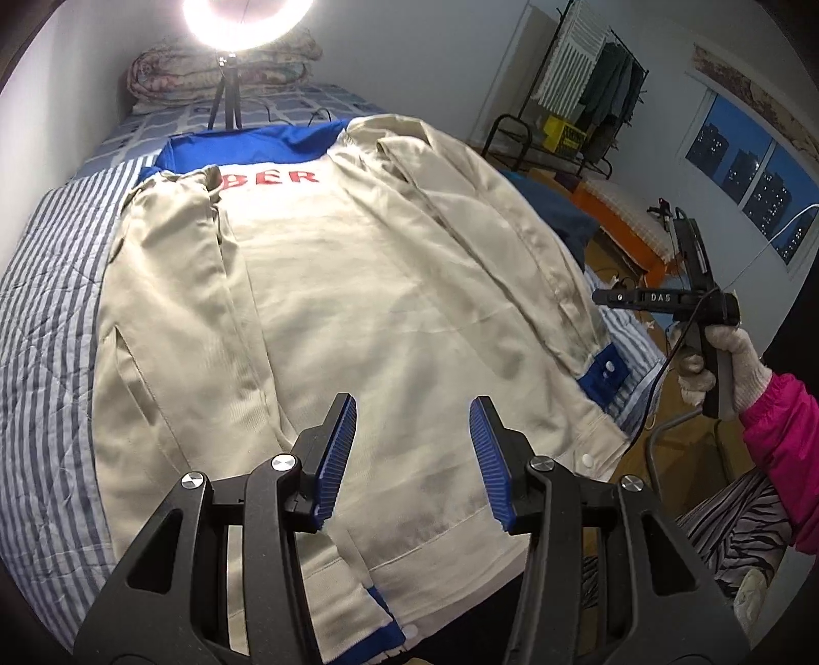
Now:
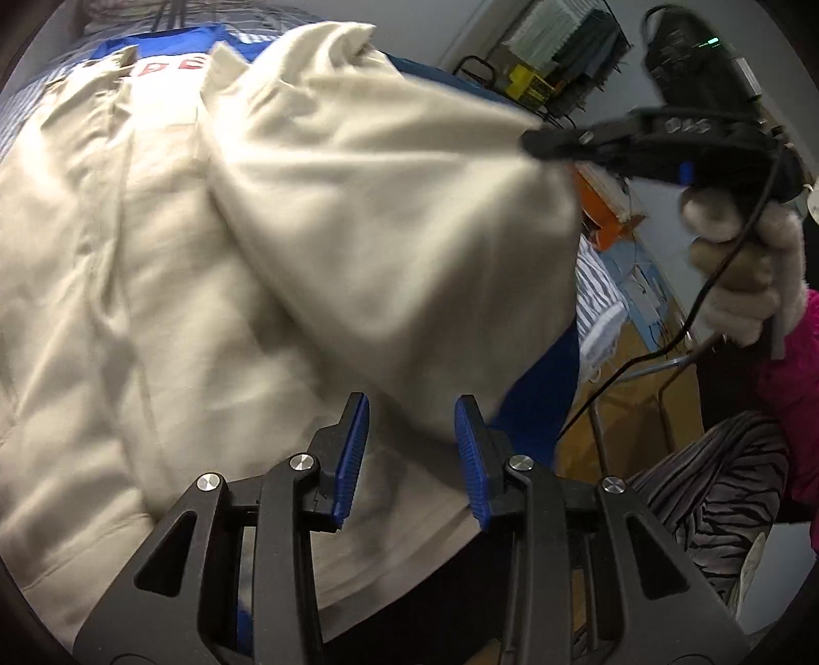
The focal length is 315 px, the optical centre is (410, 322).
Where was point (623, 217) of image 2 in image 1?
[668, 257]
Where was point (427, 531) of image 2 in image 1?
[504, 556]
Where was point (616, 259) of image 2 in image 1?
hidden
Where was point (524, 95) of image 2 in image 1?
[560, 146]
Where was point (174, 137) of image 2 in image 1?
[284, 270]
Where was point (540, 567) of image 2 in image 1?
on the gripper
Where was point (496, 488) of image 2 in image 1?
on the gripper
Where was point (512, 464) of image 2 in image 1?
on the gripper
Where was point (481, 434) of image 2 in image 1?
on the gripper
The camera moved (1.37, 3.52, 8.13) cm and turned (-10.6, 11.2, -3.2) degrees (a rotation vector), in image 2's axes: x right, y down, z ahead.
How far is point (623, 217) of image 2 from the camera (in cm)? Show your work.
In image 1: (668, 257)
Lens distortion: too large to triangulate
Depth by eye ≈ 123.1 cm
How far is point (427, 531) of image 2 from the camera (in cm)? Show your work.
In image 1: (504, 556)
Lens distortion: too large to triangulate
Depth by eye ≈ 12.1 cm
